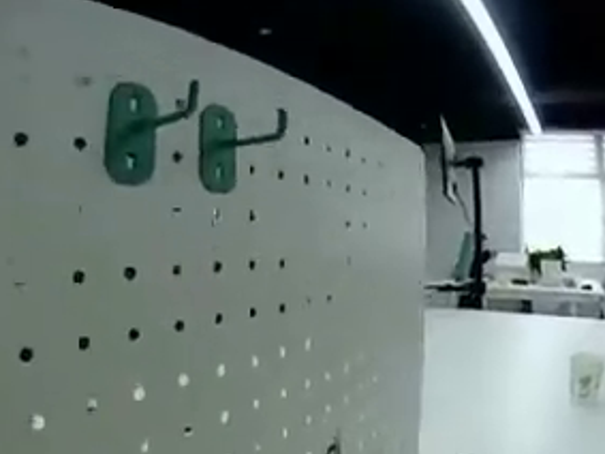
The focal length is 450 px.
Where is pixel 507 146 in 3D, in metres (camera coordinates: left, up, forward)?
(-2.594, 1.137, 5.377)

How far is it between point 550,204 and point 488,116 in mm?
1326

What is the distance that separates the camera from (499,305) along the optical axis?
362.6cm

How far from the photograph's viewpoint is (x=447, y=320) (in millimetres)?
1632

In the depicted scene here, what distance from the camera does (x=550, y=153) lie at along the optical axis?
201.55 inches

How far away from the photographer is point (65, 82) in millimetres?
156

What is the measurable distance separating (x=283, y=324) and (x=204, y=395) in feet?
0.233

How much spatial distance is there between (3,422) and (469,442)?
0.587 m

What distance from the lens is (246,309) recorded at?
238 millimetres

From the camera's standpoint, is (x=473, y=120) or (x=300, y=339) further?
(x=473, y=120)

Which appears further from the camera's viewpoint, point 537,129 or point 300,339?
point 537,129

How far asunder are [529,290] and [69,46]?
3498mm

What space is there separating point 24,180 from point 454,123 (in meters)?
5.679

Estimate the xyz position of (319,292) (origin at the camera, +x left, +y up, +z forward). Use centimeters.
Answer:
(-1.1, -4.3, 29.7)

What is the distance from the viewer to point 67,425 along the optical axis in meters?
0.147

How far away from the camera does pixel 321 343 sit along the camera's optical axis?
0.297 meters

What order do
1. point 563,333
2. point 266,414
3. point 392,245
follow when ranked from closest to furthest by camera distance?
point 266,414 → point 392,245 → point 563,333

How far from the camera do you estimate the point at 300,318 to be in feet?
0.912

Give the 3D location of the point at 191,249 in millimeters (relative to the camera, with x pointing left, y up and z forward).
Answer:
(52, -9, 209)

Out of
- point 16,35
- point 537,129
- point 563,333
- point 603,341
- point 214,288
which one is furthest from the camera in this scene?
point 537,129

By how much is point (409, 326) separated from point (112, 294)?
0.321 metres

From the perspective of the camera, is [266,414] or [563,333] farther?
[563,333]

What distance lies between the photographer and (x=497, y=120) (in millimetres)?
5185
